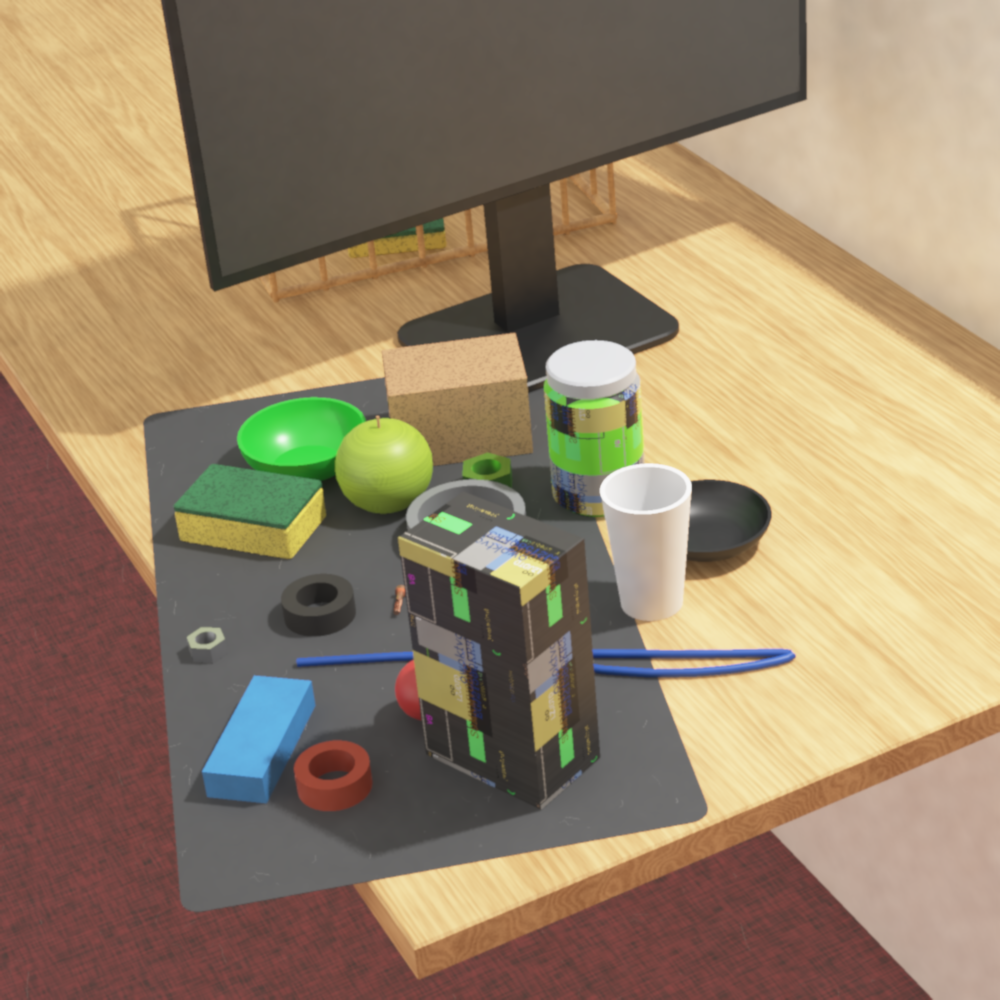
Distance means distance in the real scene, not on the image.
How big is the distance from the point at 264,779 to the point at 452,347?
0.499 metres

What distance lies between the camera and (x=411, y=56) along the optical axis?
71.61 inches

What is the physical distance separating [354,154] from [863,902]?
1.145 metres

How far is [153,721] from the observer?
116.91 inches

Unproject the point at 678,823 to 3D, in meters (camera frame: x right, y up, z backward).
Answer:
(0.117, -0.212, -1.455)

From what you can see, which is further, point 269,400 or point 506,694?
point 269,400

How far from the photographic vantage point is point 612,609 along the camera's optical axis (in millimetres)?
1660

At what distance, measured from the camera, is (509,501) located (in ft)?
5.765

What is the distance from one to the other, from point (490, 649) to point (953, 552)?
1.438 feet

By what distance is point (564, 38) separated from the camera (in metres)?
1.886

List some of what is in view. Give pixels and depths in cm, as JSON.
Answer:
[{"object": "monitor", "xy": [458, 133], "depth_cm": 187.5}]

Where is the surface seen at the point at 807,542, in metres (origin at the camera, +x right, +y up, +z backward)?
(0.237, -0.033, -1.713)

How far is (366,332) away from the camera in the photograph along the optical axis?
2054 millimetres

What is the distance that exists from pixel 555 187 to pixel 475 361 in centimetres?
49.2

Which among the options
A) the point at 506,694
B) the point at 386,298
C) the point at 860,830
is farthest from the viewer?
the point at 860,830

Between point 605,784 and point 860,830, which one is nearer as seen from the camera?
point 605,784

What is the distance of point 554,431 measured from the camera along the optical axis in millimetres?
1735

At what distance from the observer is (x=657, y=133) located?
1.981 m
